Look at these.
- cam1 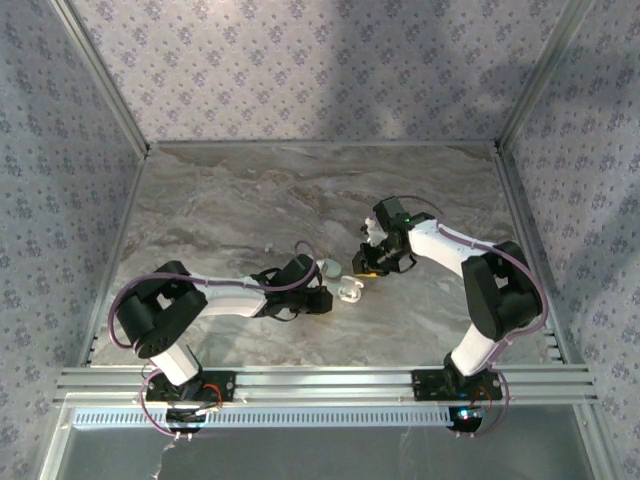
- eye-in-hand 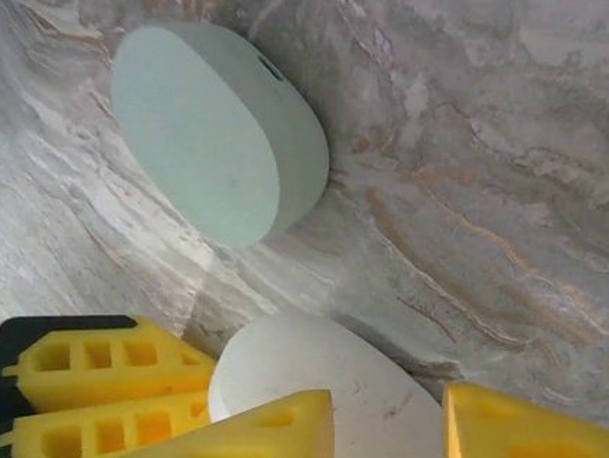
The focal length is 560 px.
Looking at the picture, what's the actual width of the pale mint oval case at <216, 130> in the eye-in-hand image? 5.8 centimeters
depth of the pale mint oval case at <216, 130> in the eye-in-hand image 12.3 centimeters
